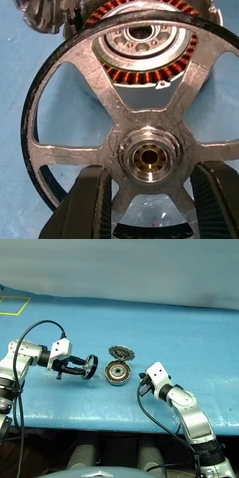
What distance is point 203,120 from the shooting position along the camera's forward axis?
0.171m

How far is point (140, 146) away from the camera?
91 mm

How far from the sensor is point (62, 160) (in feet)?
0.315

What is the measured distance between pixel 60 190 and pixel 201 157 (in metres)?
0.053

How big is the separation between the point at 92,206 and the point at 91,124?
0.113m

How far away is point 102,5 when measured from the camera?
0.645 ft

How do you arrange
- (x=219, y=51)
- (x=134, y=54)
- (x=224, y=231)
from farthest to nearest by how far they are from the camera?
(x=134, y=54) > (x=219, y=51) > (x=224, y=231)

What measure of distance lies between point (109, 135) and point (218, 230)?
42 millimetres

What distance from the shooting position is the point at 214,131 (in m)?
0.166

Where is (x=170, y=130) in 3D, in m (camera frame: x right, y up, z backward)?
(0.016, -0.004, -0.092)

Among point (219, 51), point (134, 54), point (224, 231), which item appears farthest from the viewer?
point (134, 54)

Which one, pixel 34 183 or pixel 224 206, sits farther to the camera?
pixel 34 183

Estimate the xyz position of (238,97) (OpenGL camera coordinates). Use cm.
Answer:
(7.2, 1.3, -17.6)

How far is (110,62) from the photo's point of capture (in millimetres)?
159

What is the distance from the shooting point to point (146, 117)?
0.092 meters

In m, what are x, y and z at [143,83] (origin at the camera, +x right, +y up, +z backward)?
(0.012, 0.018, -0.153)

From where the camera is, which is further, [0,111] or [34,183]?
[0,111]

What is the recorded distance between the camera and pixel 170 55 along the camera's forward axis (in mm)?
159

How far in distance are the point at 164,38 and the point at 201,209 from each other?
0.108 m

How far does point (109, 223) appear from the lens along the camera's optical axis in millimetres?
76

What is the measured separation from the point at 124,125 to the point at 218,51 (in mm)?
36

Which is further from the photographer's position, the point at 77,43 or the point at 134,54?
the point at 134,54

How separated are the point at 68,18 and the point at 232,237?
0.154 meters
